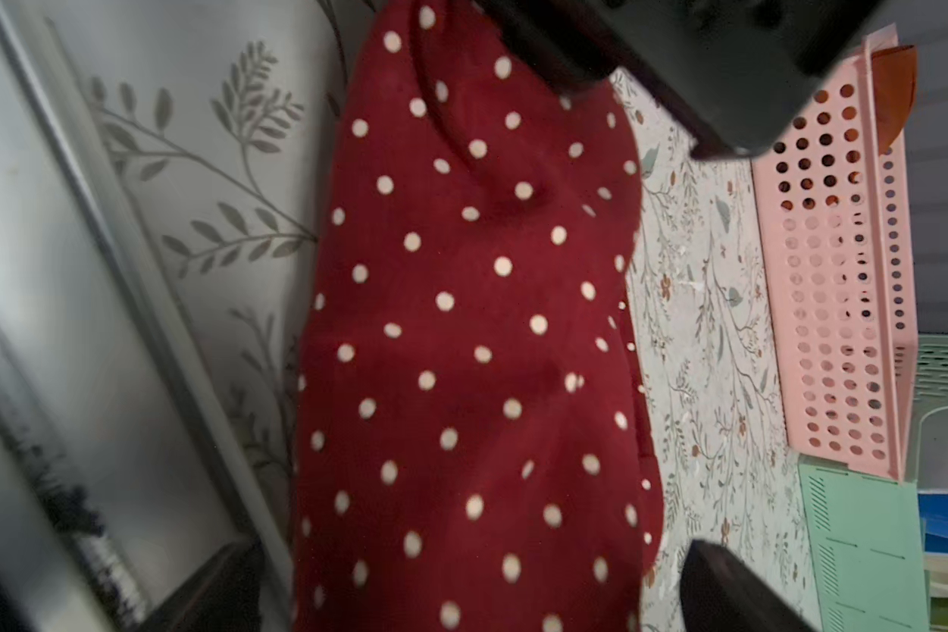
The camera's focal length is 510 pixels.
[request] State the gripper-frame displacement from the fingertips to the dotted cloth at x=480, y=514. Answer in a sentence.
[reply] To touch the dotted cloth at x=480, y=514, the robot must shift its gripper 0.1 centimetres left, 1.5 centimetres up and 0.1 centimetres back.
